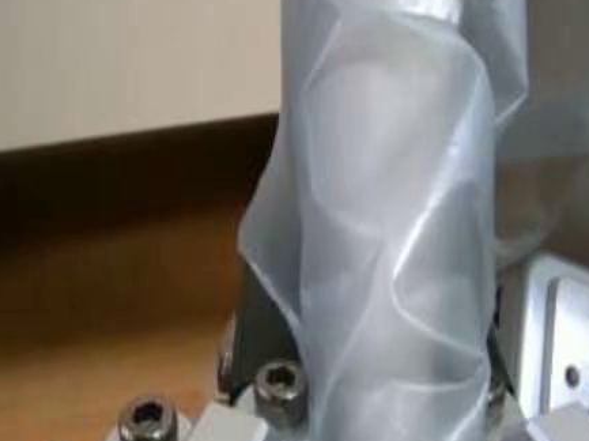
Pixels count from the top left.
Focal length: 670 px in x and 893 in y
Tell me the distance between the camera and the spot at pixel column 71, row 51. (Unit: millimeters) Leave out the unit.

323

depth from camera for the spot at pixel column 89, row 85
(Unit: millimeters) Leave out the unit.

335

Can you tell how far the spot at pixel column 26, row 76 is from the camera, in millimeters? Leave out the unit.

324

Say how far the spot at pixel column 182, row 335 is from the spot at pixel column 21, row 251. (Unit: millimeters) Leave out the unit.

171

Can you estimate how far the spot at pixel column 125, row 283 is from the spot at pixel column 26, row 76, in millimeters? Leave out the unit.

282

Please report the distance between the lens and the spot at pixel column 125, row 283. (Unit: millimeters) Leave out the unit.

589

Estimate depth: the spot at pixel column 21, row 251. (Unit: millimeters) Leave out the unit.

604

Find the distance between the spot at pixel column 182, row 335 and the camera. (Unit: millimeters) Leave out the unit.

558

